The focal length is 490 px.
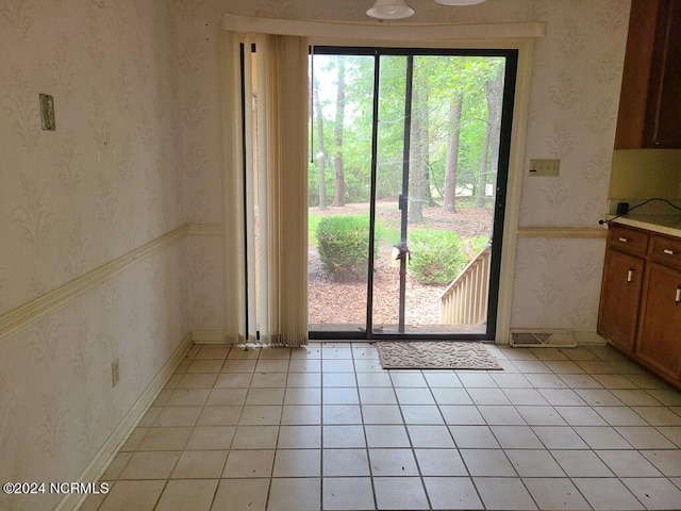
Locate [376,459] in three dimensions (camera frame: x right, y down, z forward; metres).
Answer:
(0.15, 0.88, 2.10)

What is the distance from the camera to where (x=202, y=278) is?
329cm

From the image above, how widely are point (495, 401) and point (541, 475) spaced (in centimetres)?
62

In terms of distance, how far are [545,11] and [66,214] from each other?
2.96 metres

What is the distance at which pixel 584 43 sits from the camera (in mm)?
3094

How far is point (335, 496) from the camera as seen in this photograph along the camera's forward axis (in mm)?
1861

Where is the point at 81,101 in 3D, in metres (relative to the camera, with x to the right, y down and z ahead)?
(-0.96, -0.57, 1.80)

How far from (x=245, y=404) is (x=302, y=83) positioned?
1.93m

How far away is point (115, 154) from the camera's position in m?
2.10

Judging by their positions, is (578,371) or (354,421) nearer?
(354,421)

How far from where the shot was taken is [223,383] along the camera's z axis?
2.78 m

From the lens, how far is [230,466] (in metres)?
2.03

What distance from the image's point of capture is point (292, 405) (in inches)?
100

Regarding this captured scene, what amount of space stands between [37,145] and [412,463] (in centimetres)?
184

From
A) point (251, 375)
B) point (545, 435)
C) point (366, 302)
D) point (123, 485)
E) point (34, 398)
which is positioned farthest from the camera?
point (366, 302)

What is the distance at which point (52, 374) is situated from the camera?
5.29 ft

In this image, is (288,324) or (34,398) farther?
(288,324)

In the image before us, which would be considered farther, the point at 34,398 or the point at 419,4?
the point at 419,4

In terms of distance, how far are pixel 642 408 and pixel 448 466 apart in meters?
1.26

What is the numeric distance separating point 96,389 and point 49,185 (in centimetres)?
85

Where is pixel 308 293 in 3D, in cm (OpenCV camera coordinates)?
(-22, 26, 330)

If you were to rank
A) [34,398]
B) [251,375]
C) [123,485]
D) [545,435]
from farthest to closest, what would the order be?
[251,375] > [545,435] > [123,485] > [34,398]

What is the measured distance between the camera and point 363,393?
8.81ft
